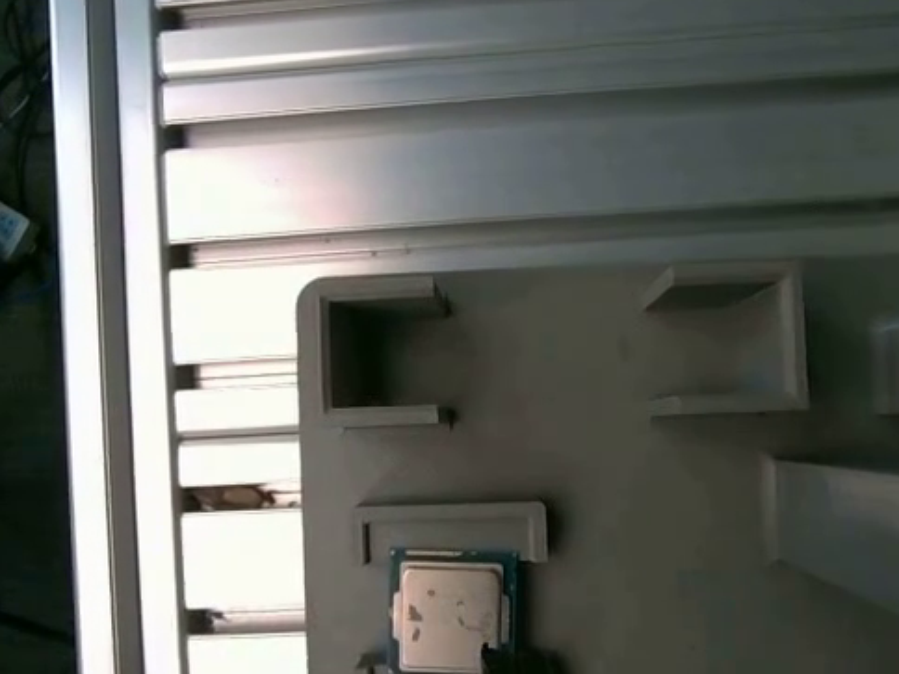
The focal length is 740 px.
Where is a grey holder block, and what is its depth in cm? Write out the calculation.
Position in the image: (747, 303)
Endpoints: (720, 264), (728, 412)
Size in the image = √((728 − 720)² + (412 − 264)²) = 148 px
True size ≈ 3.8 cm
Distance = focal length × true size / size in the image = 740 × 3.8 / 148 = 19.0 cm
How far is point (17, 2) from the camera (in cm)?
111.6
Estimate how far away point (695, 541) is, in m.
0.223
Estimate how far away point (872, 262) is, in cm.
22.2
